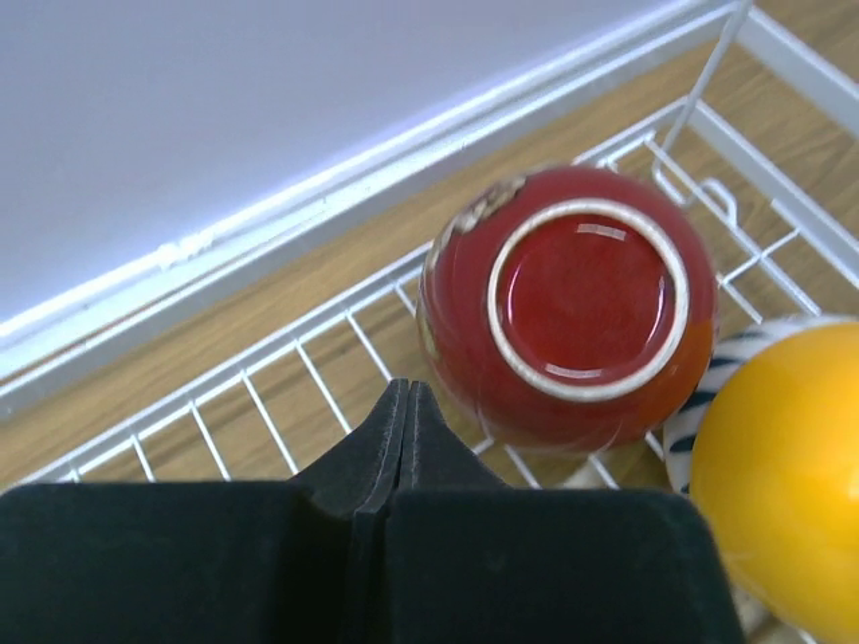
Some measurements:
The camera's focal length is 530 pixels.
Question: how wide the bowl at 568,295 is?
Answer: 3.8 inches

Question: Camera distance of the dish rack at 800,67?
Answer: 8.6 inches

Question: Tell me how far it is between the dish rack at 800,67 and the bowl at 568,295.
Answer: 6.4 inches

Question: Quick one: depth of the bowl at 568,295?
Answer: 6.2 inches

